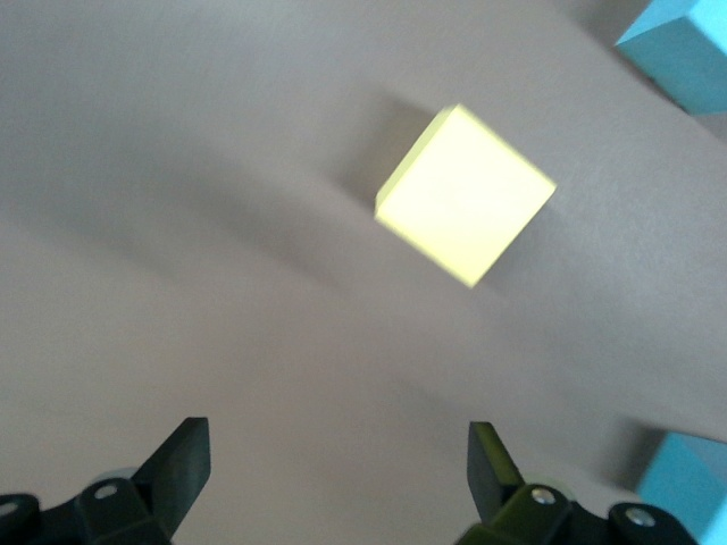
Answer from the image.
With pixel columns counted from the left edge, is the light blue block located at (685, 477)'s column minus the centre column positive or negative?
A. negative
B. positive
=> B. positive
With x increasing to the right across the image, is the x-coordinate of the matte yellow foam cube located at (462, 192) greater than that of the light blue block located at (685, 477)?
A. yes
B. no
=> B. no
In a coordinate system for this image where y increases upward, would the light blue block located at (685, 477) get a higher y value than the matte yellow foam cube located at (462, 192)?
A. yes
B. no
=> B. no
